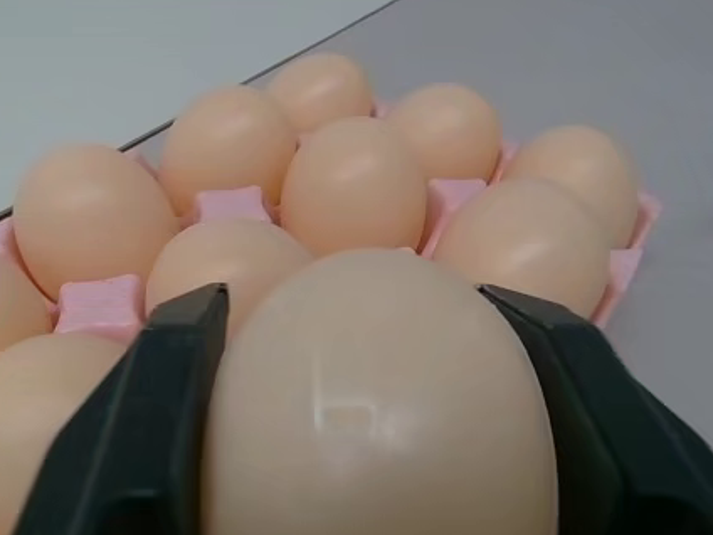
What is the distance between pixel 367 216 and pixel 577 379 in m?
0.093

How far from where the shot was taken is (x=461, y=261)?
0.146 m

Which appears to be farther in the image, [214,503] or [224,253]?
[224,253]

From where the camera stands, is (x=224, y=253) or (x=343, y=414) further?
(x=224, y=253)

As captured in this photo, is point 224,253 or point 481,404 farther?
point 224,253

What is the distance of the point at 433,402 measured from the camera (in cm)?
6.7

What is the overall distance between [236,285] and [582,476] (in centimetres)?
7.5

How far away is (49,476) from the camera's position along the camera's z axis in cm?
5.9

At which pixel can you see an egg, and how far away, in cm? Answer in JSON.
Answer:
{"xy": [377, 450], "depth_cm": 6.4}

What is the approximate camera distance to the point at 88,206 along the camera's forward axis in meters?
0.145

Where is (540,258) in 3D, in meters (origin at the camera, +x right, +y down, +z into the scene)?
(0.038, -0.002, 0.142)

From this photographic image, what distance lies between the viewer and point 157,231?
14.9 cm

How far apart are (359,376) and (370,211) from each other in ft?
0.315

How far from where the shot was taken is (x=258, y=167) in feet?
0.569

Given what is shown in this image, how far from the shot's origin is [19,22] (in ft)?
1.088

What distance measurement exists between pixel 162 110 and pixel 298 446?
0.754 feet

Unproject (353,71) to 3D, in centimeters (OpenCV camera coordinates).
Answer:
(-0.1, -6.4, 21.8)

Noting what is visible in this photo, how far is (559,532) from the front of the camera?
7.1 cm
